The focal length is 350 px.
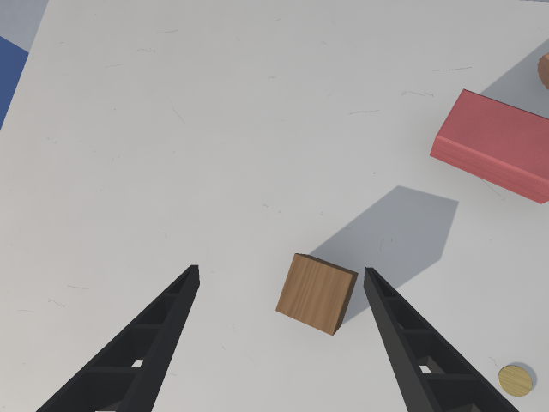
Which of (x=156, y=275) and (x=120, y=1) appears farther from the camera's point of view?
(x=120, y=1)

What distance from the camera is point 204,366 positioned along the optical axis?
0.293 meters

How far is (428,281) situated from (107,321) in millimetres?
281

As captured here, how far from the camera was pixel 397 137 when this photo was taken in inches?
10.71

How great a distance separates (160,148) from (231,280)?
5.73 inches

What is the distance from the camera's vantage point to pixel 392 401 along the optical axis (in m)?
0.246

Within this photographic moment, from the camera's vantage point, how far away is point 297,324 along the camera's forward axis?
0.274 metres

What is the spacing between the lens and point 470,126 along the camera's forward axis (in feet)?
0.710

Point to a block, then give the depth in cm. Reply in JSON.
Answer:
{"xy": [497, 144], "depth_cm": 21.0}

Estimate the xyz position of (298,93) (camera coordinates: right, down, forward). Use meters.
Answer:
(0.020, -0.097, 0.304)

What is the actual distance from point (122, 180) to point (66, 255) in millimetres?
96

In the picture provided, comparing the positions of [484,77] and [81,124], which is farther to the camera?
[81,124]

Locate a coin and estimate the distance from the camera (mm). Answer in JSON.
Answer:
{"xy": [515, 380], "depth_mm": 224}

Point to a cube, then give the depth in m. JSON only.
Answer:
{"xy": [316, 293], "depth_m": 0.233}

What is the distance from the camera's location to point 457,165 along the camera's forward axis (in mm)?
249

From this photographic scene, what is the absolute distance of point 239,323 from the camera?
289 mm

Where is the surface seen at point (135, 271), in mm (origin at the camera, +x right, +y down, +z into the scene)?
(-128, 61, 328)

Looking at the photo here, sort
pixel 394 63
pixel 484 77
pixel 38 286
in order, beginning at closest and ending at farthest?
1. pixel 484 77
2. pixel 394 63
3. pixel 38 286

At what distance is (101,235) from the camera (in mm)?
347

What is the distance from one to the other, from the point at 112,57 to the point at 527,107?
0.385 m
